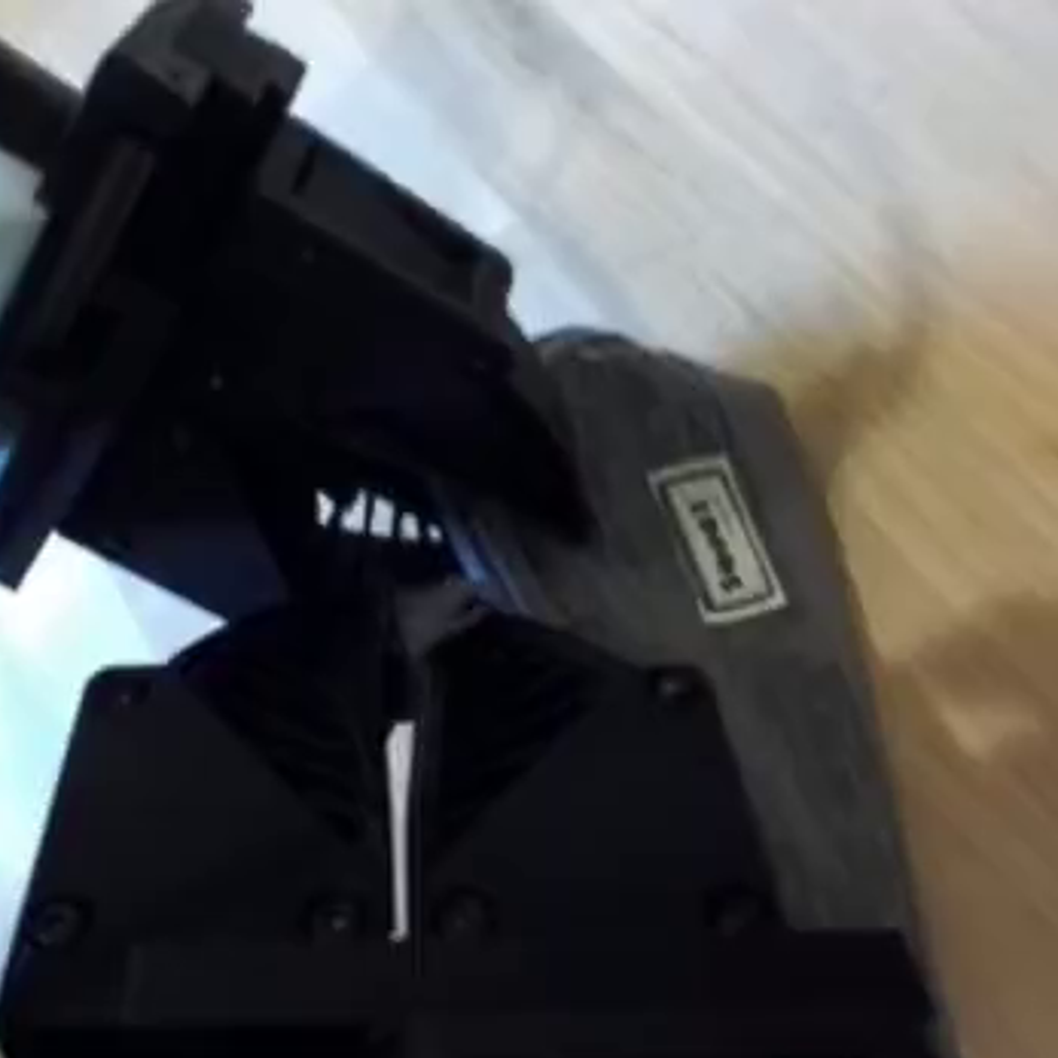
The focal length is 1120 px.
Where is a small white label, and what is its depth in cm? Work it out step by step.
Location: (736, 583)
Opposite edges: (689, 463), (748, 616)
Size in pixels = √((748 - 689)² + (616 - 463)²) = 164 px
Real size ≈ 3.5 cm
Distance = focal length × real size / size in pixels = 1120 × 3.5 / 164 = 23.9 cm
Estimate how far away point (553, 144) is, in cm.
33.6
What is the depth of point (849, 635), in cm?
25.4
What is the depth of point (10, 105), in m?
0.185
